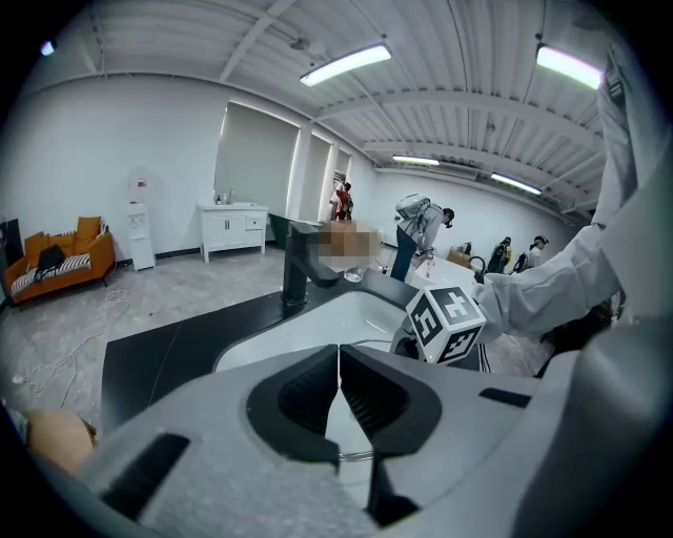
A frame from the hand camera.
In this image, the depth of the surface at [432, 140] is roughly 2441 mm.
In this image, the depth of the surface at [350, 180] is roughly 4108 mm.
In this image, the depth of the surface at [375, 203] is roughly 4908 mm.
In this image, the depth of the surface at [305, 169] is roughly 3110 mm.
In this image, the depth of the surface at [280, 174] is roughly 2752 mm.
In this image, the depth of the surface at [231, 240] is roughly 2054 mm.
